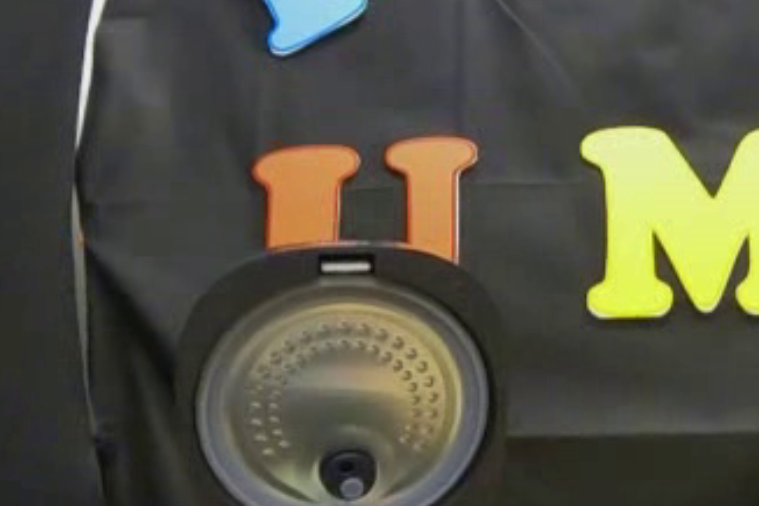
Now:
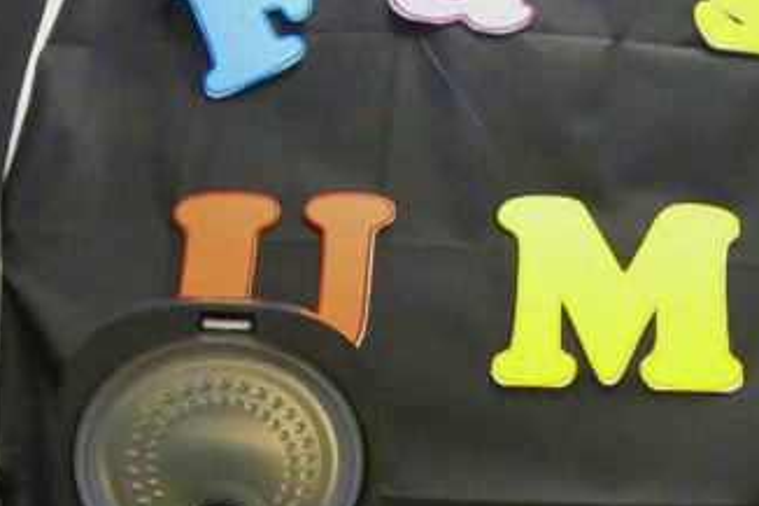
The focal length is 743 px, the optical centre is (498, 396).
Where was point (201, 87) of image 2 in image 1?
[266, 46]
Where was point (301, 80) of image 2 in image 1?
[367, 31]
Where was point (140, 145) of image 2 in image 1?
[211, 108]
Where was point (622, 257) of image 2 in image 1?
[710, 184]
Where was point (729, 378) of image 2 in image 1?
out of view
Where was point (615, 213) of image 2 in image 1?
[698, 141]
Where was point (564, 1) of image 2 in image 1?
out of view
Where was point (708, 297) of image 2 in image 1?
out of view
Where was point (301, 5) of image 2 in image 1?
out of view
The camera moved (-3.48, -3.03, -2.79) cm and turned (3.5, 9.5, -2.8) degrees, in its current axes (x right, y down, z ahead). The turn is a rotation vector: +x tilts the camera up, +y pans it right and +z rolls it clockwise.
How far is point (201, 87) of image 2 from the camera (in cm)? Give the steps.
Same point in image 1: (266, 46)
Lens distortion: too large to triangulate
Depth by eye ~ 95.0 cm
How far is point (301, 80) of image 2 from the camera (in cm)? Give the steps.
Same point in image 1: (367, 31)
Lens distortion: too large to triangulate
Depth by eye ~ 95.7 cm
